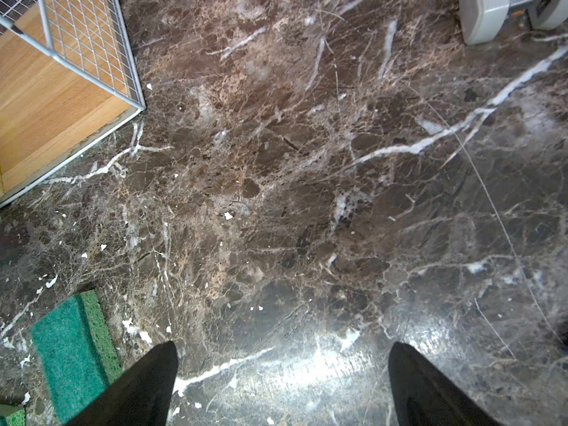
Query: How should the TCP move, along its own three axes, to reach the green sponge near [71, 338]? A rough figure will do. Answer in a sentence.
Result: The TCP reaches the green sponge near [71, 338] after a tool-frame translation of 8 inches to the left, 4 inches down and 4 inches forward.
